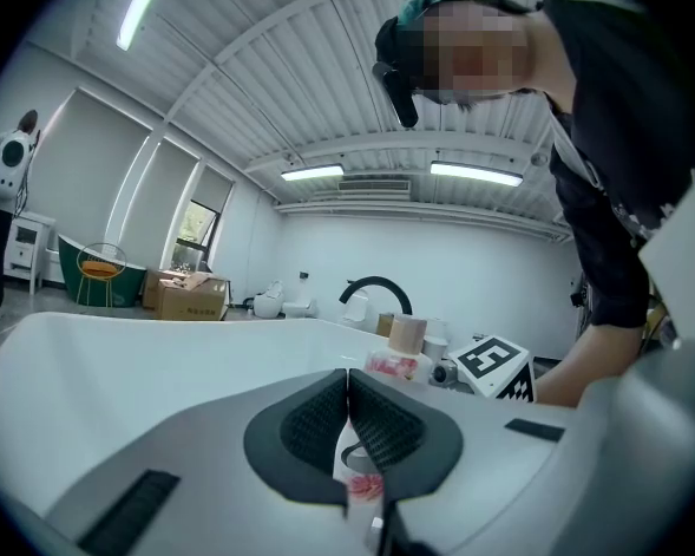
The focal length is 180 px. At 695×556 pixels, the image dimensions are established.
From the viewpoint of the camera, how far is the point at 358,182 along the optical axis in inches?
108.89

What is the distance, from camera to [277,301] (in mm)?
3517

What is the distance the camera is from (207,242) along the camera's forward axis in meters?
2.87

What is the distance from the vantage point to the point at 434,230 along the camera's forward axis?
304.4 cm

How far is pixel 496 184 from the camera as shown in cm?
208.2

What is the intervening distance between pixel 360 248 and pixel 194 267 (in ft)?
10.66

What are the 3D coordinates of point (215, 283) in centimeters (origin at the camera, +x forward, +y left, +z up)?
(185.4, 158.8, -7.0)

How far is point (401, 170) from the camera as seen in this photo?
7.622 ft

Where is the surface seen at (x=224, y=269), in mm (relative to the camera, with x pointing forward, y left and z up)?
(3076, 2395, 164)

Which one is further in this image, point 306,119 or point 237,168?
point 237,168

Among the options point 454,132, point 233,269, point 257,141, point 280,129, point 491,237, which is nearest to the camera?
point 454,132

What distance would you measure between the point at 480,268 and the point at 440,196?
1.46m

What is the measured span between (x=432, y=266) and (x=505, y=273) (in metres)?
1.35

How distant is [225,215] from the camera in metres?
2.93

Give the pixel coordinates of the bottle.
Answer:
(395, 354)

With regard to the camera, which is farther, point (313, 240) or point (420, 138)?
point (313, 240)

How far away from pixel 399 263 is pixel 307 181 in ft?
8.00

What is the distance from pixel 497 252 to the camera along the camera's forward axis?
2.63 meters
